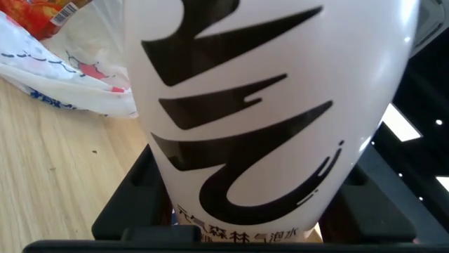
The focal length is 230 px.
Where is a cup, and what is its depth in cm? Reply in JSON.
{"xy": [266, 105], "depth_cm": 5.1}
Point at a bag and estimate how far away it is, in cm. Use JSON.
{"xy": [77, 77], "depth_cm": 21.7}
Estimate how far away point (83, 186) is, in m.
0.202
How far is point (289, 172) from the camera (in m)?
0.061
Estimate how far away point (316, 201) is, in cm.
7.2
